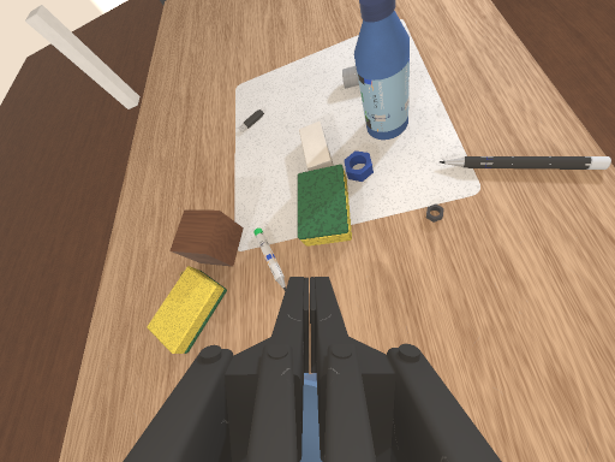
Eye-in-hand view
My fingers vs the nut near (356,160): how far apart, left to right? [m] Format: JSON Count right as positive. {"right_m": 0.060}
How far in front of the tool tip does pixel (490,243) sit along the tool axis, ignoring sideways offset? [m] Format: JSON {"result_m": 0.149}
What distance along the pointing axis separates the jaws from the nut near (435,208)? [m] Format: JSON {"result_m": 0.182}
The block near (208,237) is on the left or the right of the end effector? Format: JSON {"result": "left"}
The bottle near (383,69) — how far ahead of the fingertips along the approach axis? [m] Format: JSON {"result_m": 0.178}
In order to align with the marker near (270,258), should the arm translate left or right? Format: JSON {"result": "left"}
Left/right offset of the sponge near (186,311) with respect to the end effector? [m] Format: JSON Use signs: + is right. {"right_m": -0.144}
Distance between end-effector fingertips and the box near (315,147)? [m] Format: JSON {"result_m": 0.273}
